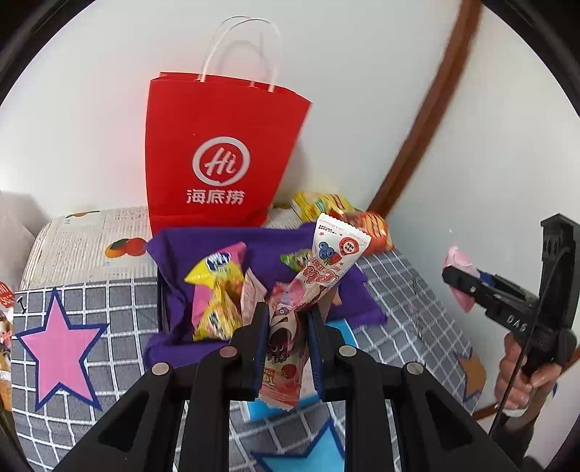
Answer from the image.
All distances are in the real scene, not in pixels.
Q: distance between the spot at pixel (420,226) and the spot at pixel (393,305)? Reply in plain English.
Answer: The vector from the spot at pixel (420,226) to the spot at pixel (393,305) has a length of 37.1 cm.
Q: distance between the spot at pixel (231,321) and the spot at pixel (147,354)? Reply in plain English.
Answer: The vector from the spot at pixel (231,321) to the spot at pixel (147,354) has a length of 11.2 cm.
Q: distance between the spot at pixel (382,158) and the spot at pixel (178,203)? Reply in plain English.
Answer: The vector from the spot at pixel (382,158) to the spot at pixel (178,203) has a length of 59.3 cm.
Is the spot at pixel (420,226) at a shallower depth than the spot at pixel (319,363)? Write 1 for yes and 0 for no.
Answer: 0
